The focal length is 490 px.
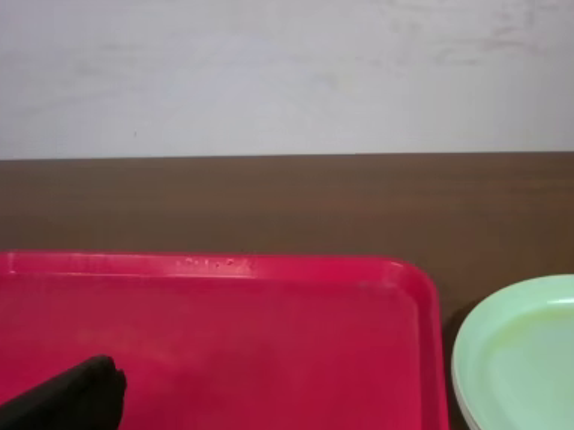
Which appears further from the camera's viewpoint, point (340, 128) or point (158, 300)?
point (340, 128)

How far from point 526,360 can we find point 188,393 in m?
0.213

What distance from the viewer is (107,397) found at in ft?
0.315

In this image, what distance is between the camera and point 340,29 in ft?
1.811

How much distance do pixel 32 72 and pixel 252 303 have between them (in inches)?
18.78

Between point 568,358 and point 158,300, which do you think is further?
point 158,300

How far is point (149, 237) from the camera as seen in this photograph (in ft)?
1.633

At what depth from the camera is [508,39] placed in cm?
51.9

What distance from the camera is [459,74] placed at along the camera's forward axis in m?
0.550

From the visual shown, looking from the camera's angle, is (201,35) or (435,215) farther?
(201,35)

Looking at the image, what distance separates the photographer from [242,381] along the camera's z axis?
1.037 feet

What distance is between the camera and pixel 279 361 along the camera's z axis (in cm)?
32.6

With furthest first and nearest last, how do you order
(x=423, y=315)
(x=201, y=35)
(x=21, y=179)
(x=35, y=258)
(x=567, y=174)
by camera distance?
1. (x=21, y=179)
2. (x=201, y=35)
3. (x=567, y=174)
4. (x=35, y=258)
5. (x=423, y=315)

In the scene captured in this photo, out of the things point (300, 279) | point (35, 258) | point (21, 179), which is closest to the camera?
point (300, 279)

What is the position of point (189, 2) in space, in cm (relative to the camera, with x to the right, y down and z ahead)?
(-11.0, -24.6, 57.3)

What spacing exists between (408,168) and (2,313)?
16.59 inches

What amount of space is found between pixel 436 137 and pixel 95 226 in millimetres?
406

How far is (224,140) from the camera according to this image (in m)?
0.656

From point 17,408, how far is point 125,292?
1.160 feet

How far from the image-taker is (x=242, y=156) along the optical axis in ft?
2.153

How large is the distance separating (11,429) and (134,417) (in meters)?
0.253

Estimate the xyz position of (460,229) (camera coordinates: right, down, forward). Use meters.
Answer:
(0.164, 0.014, 0.442)

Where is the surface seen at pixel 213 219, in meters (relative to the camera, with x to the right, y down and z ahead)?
(-0.073, 0.004, 0.514)
